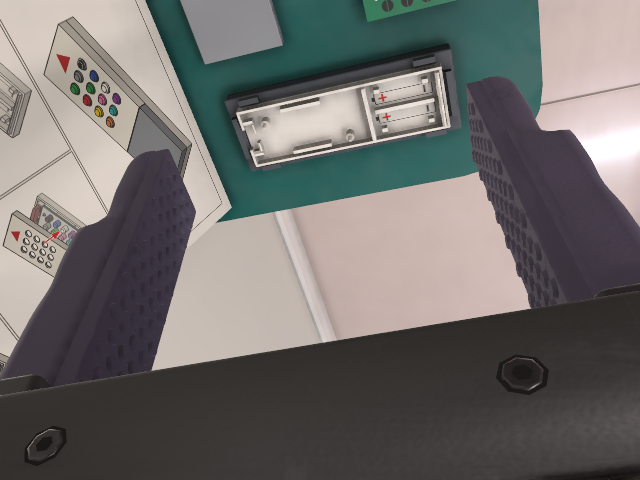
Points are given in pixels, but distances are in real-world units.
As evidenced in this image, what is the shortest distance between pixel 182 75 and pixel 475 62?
0.657ft

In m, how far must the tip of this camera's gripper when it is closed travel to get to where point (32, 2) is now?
0.264

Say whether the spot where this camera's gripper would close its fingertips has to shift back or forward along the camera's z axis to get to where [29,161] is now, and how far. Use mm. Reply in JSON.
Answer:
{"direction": "forward", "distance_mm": 195}

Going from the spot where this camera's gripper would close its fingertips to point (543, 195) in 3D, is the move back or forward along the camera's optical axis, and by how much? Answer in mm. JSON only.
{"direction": "back", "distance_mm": 51}

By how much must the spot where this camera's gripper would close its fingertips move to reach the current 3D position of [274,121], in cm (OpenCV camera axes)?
(-3.2, -6.1, 27.6)

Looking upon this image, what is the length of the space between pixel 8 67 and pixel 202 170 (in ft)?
0.503

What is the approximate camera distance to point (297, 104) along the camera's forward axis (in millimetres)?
413

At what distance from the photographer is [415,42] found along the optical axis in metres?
0.401

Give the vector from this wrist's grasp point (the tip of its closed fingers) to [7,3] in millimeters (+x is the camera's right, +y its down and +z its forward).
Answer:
(-166, -103, 172)

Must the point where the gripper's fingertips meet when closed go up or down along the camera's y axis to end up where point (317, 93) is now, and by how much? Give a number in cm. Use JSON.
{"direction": "up", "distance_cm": 7.6}

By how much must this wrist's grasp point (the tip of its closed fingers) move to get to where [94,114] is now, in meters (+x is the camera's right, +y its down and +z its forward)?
(-0.138, -0.055, 0.223)

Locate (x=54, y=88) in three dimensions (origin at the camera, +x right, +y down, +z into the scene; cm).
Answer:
(-15.3, -8.7, 35.1)

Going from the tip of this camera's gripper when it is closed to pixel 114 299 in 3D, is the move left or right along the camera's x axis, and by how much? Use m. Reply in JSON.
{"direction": "left", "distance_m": 0.037}

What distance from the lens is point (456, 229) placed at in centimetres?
146.4

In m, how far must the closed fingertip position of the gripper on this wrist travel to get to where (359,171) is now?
0.314

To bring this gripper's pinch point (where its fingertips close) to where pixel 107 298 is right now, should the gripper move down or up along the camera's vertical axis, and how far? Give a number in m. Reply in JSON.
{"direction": "down", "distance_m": 0.032}

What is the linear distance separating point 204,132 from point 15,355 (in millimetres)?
367

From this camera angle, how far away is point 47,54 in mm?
345

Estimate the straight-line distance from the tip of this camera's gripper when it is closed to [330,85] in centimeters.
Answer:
27.2

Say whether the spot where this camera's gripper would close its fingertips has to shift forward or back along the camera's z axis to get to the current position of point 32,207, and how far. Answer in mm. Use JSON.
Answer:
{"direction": "forward", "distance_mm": 200}
